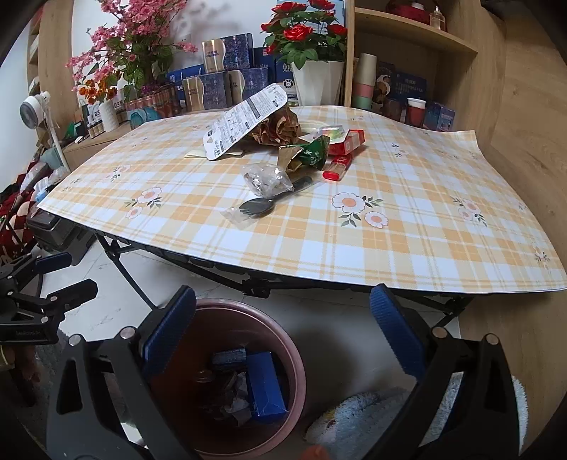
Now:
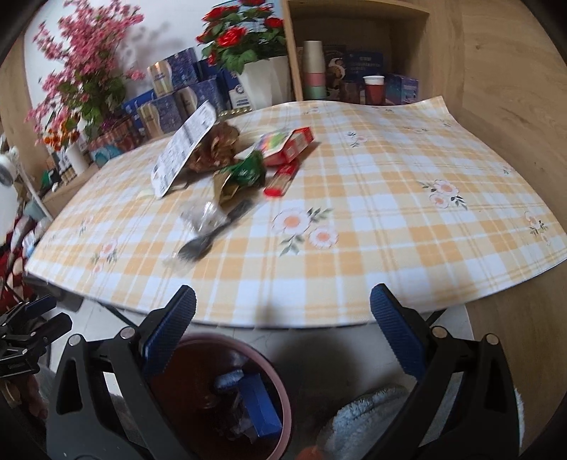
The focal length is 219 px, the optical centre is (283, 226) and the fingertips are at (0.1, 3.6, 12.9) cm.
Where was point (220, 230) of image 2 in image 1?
[283, 196]
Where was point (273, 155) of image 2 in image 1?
[334, 144]
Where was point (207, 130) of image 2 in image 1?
[277, 108]
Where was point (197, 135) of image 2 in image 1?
[265, 110]
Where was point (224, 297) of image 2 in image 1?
[288, 252]
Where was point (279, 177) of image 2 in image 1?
[336, 165]
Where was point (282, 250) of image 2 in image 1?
[342, 222]
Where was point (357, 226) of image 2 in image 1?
[402, 217]
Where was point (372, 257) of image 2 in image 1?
[415, 243]
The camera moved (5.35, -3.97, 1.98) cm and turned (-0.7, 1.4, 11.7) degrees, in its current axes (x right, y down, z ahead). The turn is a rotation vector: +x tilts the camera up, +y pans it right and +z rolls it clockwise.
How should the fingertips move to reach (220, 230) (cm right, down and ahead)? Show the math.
Same point in image 1: (283, 196)
Lens distortion: small
With the camera's turn undone = (283, 196) rotated by (0.7, -1.4, -11.7) degrees = (271, 194)
Shift in x = 271 - 220 = 51 px
Pixels from centre = 271 - 283 = -12 px
Depth = (focal length * move right - pixels from centre * move ahead) / shift = (219 * 5.35 - (-12) * 1.98) / 51 = (1171.65 - (-23.76)) / 51 = 1195.41 / 51 = 23.4 cm
Right of the camera ≈ -6.9 cm
Down from the camera ≈ 0.4 cm
From the fingertips = (right, down, depth) - fingertips = (-6.9, 0.4, 23.4) - (0.1, 3.6, 12.9) = (-7.0, -3.2, 10.5) cm
Between the fingers? no
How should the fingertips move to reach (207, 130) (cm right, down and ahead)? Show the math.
Same point in image 1: (277, 108)
Lens distortion: too large to triangulate
Depth by eye ≈ 26.7 cm
Right of the camera ≈ -10.5 cm
Down from the camera ≈ -13.3 cm
From the fingertips = (right, down, depth) - fingertips = (-10.5, -13.3, 26.7) - (0.1, 3.6, 12.9) = (-10.6, -16.9, 13.8) cm
Between the fingers? no
